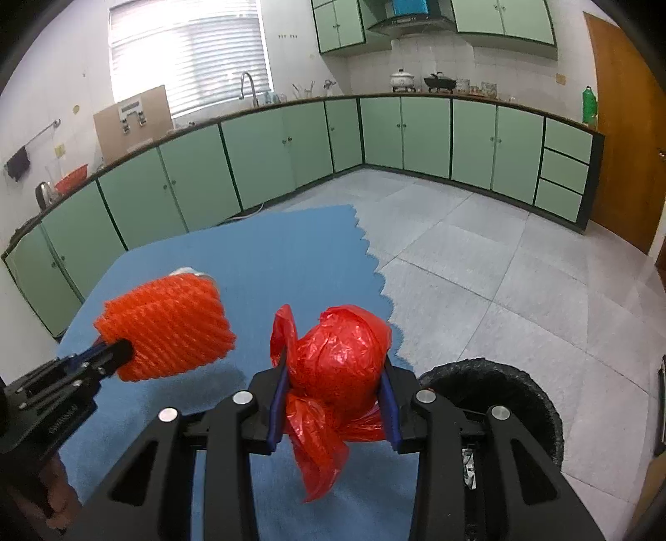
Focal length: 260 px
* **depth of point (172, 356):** 0.15 m
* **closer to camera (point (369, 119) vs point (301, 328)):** point (301, 328)
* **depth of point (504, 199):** 1.55 m
